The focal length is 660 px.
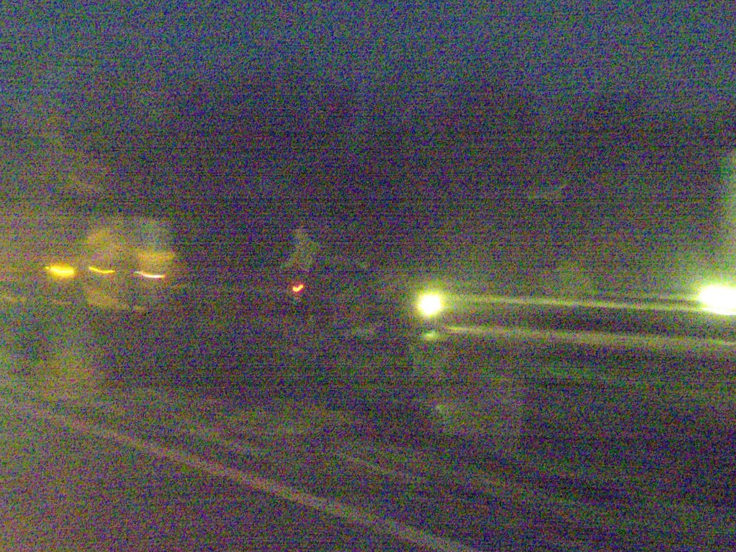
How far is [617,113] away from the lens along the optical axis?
6352cm

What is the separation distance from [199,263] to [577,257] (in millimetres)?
28075

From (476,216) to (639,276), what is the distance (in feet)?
67.2

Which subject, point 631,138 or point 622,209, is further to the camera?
point 631,138

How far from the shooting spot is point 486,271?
150ft

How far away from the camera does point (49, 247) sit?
123 ft

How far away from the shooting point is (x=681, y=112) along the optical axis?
62608 mm

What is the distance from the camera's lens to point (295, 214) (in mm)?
59839

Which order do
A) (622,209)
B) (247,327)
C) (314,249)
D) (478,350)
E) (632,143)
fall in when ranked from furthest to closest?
(632,143)
(622,209)
(314,249)
(247,327)
(478,350)

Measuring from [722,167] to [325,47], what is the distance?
558 inches

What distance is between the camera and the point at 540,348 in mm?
14756

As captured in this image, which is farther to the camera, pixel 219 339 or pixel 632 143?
pixel 632 143

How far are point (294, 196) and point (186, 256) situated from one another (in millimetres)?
22457

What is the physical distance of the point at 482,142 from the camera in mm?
56492

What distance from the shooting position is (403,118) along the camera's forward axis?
65.9 metres

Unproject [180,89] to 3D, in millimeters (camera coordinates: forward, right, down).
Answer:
(2844, -831, -805)

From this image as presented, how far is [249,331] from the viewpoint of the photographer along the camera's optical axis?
15758 millimetres

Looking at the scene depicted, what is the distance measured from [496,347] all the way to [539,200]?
3798 cm

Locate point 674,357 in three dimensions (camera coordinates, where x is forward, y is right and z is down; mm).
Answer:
(14138, 6447, 1647)

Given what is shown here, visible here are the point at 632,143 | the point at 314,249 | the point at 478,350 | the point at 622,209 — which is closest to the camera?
the point at 478,350

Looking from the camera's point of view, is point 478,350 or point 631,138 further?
point 631,138

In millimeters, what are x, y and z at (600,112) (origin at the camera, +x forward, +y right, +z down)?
(69772, 24714, -16945)

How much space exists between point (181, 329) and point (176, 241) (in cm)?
2244
